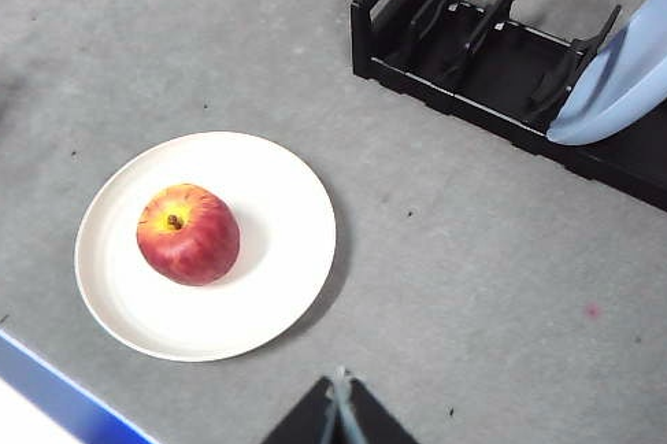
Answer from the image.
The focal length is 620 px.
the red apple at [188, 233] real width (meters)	0.075
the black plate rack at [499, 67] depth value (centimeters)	56.7
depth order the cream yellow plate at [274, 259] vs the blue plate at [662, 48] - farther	cream yellow plate
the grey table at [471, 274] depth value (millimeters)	485
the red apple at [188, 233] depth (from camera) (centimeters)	43.1
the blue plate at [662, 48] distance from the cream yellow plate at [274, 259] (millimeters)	307
